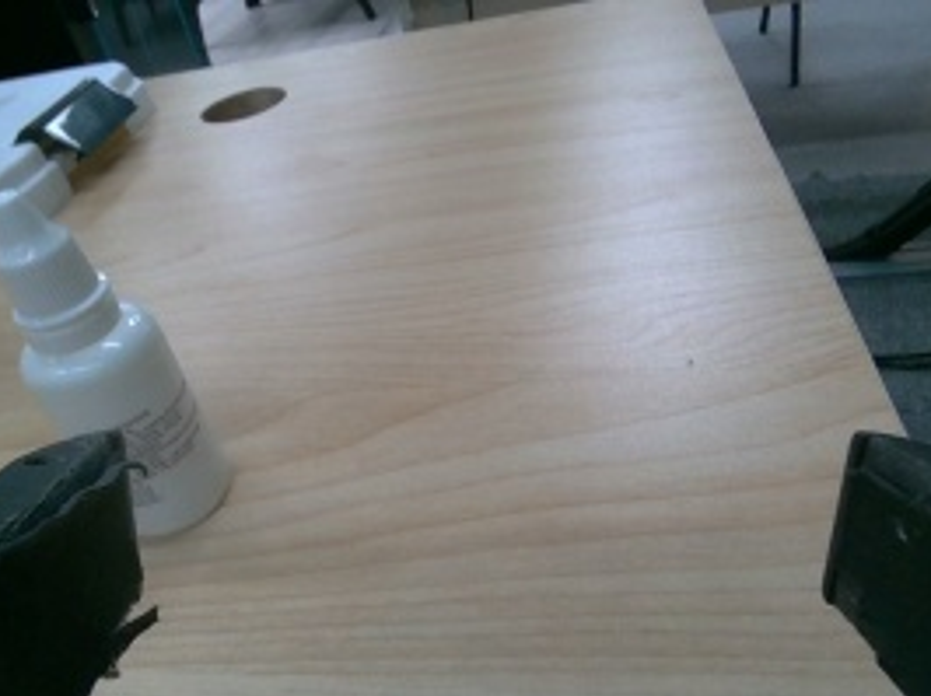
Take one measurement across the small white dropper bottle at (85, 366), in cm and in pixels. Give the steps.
True span ~ 2.9 cm
Endpoints: (38, 401), (151, 318)
Span in pixels = sqrt((151 - 38)**2 + (401 - 318)**2) = 140 px
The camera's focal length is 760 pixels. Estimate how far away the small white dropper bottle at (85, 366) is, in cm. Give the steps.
Distance from the camera = focal length * true span / span in pixels = 760 * 2.9 / 140 = 15.7 cm
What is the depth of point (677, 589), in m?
0.148
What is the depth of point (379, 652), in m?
0.151
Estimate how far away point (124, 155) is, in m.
0.406
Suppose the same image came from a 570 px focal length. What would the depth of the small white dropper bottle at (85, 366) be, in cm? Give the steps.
Distance from the camera = focal length * true span / span in pixels = 570 * 2.9 / 140 = 11.8 cm
